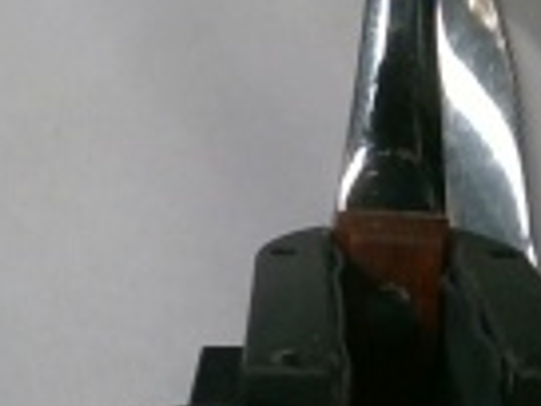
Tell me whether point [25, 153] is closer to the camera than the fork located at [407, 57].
no
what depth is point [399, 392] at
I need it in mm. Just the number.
86
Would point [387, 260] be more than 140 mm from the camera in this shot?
no
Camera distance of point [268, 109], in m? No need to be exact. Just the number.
0.17
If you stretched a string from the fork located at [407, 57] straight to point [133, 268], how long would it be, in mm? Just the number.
90
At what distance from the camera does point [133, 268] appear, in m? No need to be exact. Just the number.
0.17
